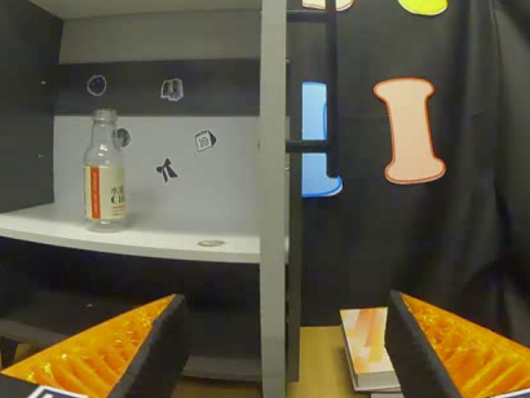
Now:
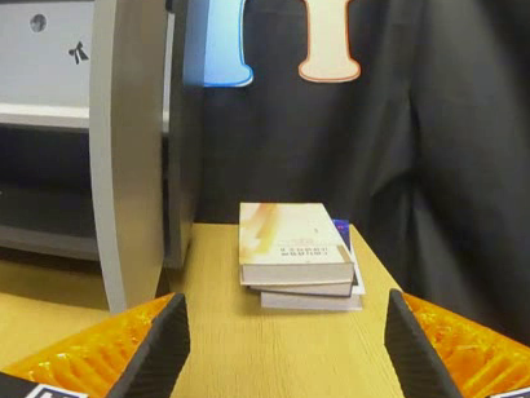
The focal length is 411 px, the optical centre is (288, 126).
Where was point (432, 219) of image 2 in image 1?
[524, 301]
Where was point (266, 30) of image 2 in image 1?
[351, 135]
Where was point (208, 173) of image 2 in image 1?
[309, 282]
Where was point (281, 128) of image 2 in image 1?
[373, 234]
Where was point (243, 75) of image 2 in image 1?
[332, 185]
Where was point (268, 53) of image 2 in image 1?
[355, 159]
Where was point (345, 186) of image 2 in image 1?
[437, 282]
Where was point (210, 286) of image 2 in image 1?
[318, 387]
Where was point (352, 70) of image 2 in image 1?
[437, 168]
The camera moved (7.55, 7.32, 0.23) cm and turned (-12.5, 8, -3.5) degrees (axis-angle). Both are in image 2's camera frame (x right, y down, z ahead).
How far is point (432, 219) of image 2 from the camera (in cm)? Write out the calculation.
Match in image 1: (524, 301)
Lens distortion: too large to triangulate
Estimated depth: about 102.0 cm
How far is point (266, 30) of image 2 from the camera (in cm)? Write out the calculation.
Match in image 1: (351, 135)
Lens distortion: too large to triangulate
Estimated depth: about 97.6 cm
